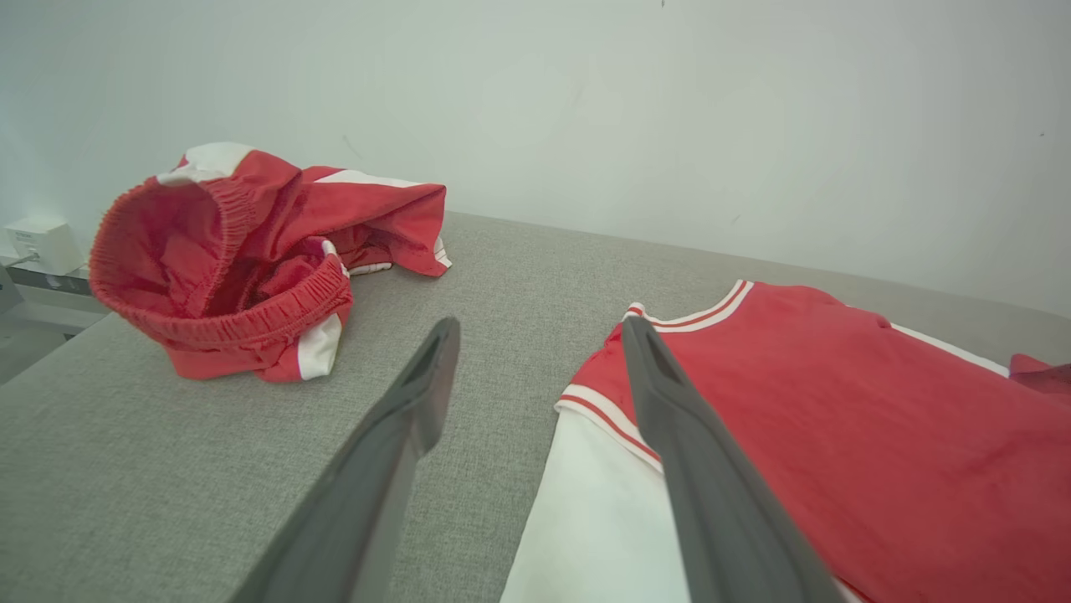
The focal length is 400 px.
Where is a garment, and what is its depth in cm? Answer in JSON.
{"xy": [232, 245], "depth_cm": 20.0}
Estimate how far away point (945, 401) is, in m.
0.220
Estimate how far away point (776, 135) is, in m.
0.529
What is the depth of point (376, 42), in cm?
50.2
